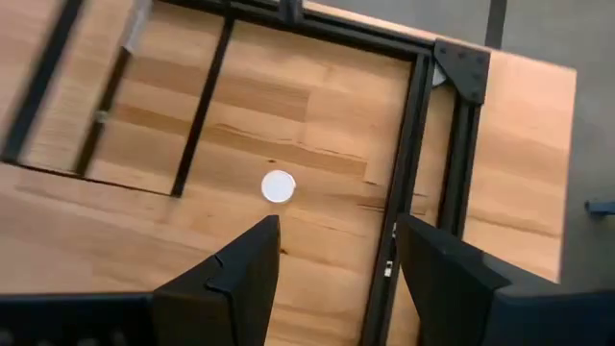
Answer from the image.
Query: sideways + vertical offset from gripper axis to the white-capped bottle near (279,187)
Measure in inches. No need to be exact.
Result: Left: 2 inches, then down: 3 inches
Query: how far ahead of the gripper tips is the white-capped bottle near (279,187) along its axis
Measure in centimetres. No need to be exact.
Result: 20 centimetres
